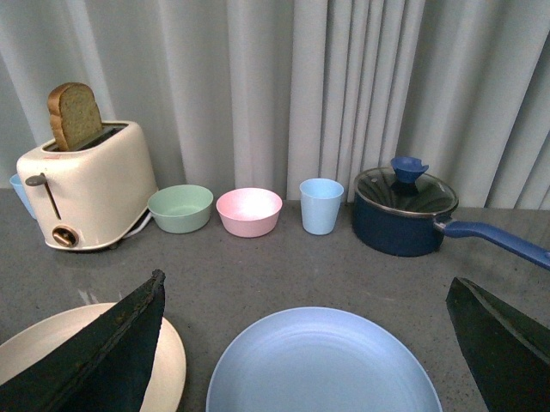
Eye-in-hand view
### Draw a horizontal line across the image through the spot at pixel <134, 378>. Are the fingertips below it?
no

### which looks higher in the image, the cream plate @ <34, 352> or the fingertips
the fingertips

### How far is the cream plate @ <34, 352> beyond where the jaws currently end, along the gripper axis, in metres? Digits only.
0.169

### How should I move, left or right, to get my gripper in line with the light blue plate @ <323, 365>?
right

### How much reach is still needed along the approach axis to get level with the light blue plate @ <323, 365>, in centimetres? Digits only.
16.7

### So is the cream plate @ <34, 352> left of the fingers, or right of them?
left

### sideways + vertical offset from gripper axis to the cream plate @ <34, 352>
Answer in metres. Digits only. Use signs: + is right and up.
-0.275, -0.255

